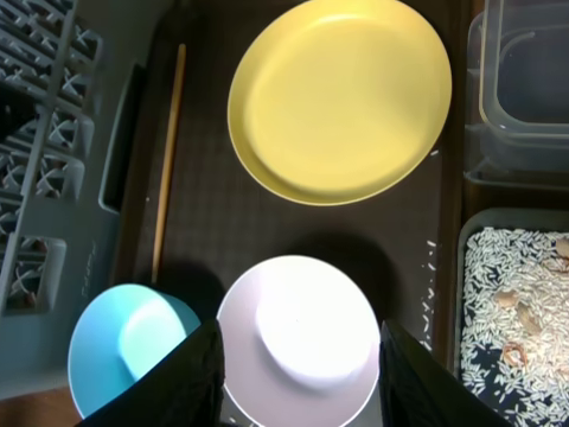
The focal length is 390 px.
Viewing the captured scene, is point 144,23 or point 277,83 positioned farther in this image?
point 144,23

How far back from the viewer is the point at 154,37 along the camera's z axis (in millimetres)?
401

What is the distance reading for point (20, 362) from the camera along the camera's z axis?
0.309 m

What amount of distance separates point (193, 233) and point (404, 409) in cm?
30.1

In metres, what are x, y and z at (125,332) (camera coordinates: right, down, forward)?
(-0.146, 0.109, 0.357)

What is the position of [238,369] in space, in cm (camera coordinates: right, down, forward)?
(-3.4, 11.8, 29.3)

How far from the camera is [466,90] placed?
28.8 cm

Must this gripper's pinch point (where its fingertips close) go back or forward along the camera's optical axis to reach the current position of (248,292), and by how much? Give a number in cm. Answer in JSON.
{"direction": "forward", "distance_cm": 20.7}

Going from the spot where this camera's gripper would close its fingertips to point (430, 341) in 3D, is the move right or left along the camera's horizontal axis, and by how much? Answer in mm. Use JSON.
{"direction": "right", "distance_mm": 103}

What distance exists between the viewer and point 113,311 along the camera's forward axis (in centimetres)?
33.8

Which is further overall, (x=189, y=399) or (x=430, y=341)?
(x=430, y=341)

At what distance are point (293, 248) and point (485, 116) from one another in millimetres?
177

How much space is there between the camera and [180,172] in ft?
1.218

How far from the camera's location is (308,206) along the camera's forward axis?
0.322 m

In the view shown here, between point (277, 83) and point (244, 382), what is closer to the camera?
point (244, 382)

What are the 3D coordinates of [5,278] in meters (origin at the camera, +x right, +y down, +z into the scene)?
(-0.210, 0.049, 0.295)

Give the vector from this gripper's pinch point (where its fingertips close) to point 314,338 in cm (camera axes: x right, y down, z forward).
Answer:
(2.1, 6.2, 20.2)

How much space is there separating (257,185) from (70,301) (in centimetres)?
19.4

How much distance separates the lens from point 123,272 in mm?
371

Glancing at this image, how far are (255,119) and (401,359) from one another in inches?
11.78

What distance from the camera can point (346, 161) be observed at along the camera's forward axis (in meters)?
0.315

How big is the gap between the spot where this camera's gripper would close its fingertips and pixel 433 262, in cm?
21.6

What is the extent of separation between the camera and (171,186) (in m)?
0.373

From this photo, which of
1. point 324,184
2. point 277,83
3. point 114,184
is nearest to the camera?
point 324,184

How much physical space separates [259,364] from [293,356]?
0.090ft

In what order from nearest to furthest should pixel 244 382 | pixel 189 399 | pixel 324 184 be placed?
pixel 189 399, pixel 244 382, pixel 324 184

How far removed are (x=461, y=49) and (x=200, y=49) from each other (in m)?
0.243
